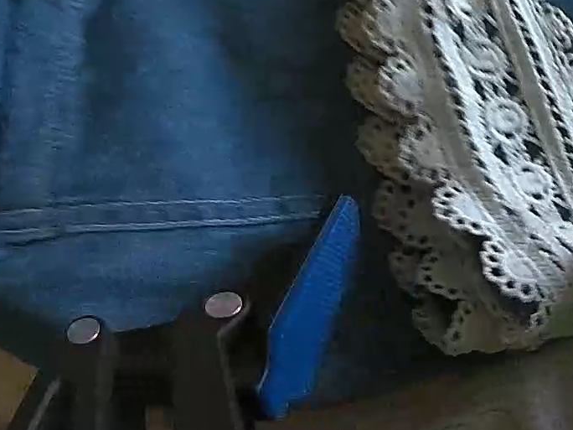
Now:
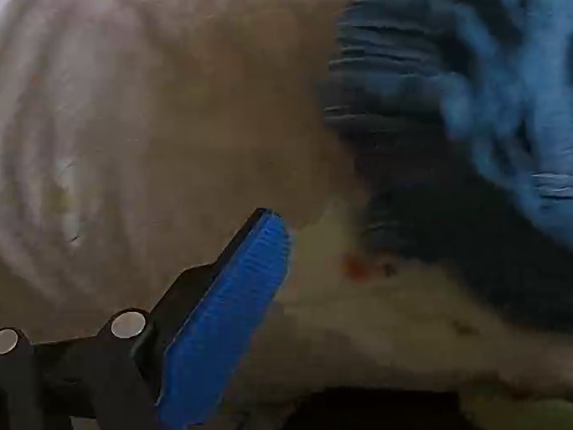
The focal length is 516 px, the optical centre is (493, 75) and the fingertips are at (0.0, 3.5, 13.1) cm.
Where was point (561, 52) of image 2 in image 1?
[70, 22]
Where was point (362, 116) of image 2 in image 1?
out of view
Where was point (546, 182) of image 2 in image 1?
[6, 224]
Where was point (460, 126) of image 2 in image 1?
out of view
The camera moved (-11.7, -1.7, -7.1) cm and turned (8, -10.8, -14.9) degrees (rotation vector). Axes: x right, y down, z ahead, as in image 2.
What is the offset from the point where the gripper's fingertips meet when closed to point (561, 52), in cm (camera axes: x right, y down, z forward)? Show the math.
Same point in image 1: (70, 22)
Lens distortion: too large to triangulate
Depth by eye ≈ 20.5 cm
Right of the camera = (x - centre x) × depth / focal length = (561 - 493) × 20.5 / 516 = 2.7 cm
Down from the camera = (y - centre y) × depth / focal length = (52 - 75) × 20.5 / 516 = -0.9 cm
From the fingertips = (right, down, depth) - fingertips = (2.7, -0.9, 20.5) - (0.0, 3.5, 13.1) = (2.7, -4.4, 7.4) cm
If I closed now, would that point be between the fingertips? no
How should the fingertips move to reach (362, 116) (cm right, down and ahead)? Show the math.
Same point in image 1: out of view, so can't triangulate
Depth by eye ≈ 14.9 cm
Right of the camera = (x - centre x) × depth / focal length = (362 - 493) × 14.9 / 516 = -3.8 cm
Down from the camera = (y - centre y) × depth / focal length = (116 - 75) × 14.9 / 516 = 1.2 cm
From the fingertips = (right, down, depth) - fingertips = (-3.8, 1.2, 14.9) - (0.0, 3.5, 13.1) = (-3.8, -2.3, 1.8) cm
If I closed now, would that point be between the fingertips? no
